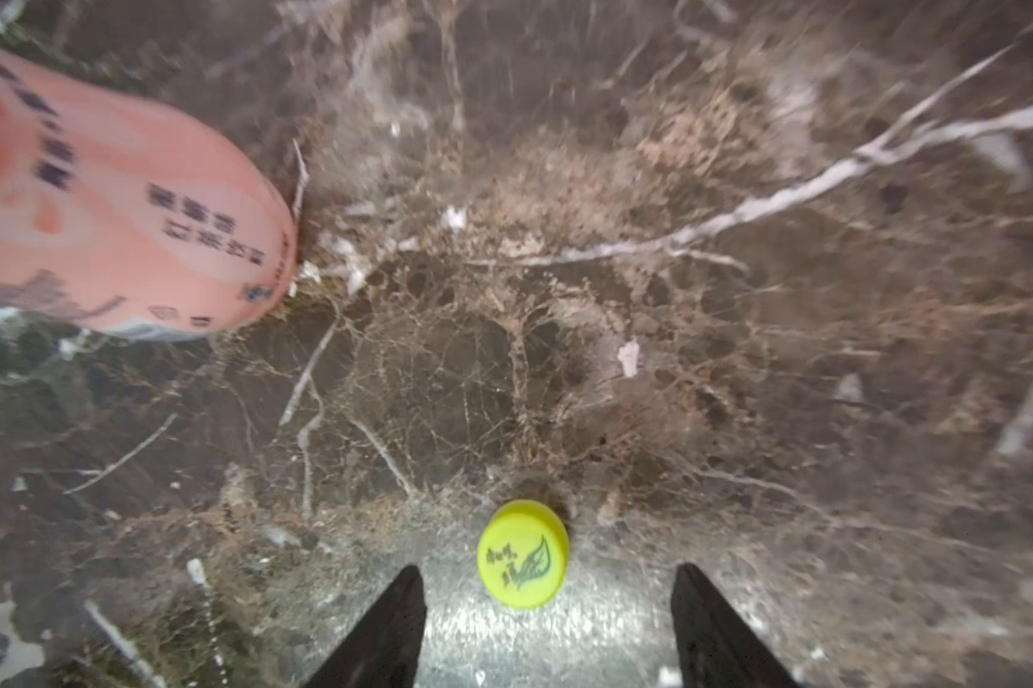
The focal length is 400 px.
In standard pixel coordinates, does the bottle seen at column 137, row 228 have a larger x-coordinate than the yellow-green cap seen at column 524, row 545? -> No.
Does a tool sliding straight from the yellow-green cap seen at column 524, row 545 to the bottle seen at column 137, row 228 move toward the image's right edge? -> No.
